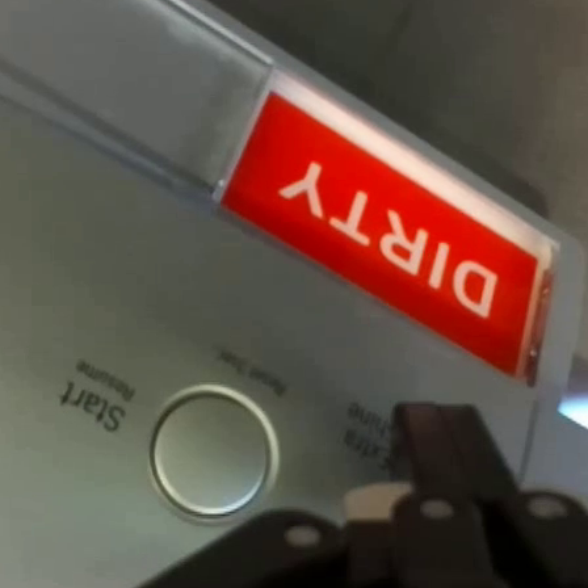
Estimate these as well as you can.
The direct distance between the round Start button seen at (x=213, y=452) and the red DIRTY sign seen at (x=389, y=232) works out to 7 centimetres.
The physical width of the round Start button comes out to 2 centimetres.
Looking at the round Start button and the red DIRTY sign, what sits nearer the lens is the round Start button.
